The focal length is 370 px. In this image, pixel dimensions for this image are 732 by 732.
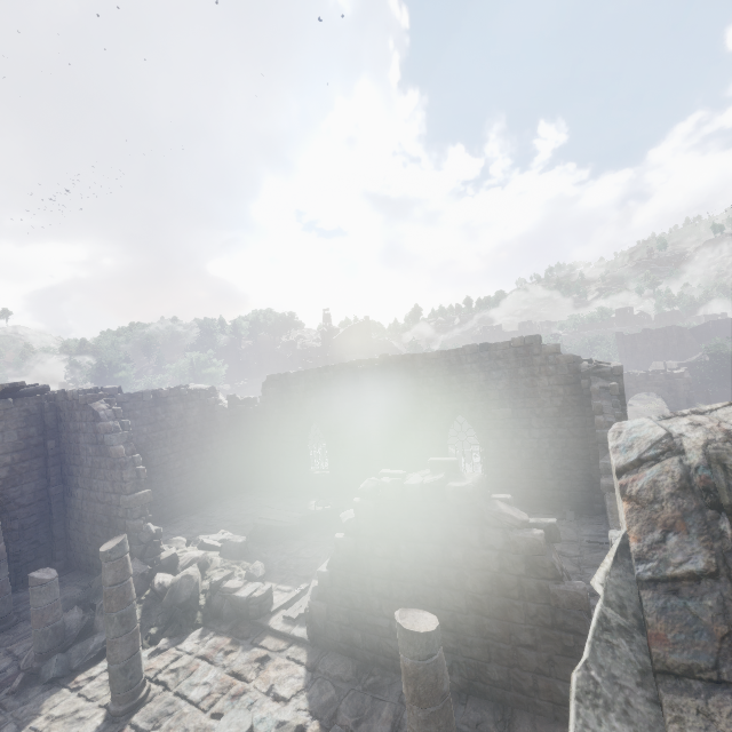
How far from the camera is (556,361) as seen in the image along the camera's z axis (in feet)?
47.4

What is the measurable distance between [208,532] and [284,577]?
21.1 feet

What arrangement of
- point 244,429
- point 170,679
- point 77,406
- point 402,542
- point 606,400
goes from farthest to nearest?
point 244,429 → point 77,406 → point 606,400 → point 170,679 → point 402,542

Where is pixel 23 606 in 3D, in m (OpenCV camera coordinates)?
(-11.28, 7.92, 12.05)

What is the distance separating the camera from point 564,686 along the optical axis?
19.9ft

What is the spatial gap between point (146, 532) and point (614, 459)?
1436 cm

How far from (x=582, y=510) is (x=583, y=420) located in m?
3.49

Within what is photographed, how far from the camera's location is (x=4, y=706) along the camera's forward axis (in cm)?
799

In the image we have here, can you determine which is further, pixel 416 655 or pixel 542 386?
pixel 542 386

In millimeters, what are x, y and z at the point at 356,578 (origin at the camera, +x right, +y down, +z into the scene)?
(-210, 4588, 7914)

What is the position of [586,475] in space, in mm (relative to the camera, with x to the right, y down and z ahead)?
(8497, 4215, 14125)

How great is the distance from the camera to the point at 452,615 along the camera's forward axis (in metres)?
6.92

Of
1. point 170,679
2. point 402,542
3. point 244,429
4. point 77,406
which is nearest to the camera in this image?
point 402,542

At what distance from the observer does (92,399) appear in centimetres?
1329

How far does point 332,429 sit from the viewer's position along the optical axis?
19.8 meters

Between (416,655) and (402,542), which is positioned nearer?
(416,655)

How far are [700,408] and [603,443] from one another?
11334 millimetres

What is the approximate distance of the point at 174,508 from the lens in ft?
61.9

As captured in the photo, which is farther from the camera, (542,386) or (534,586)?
(542,386)

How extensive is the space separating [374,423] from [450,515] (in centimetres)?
1111

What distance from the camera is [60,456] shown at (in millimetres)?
14680

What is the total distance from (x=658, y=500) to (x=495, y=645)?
6949 mm

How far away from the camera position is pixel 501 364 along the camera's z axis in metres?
15.4
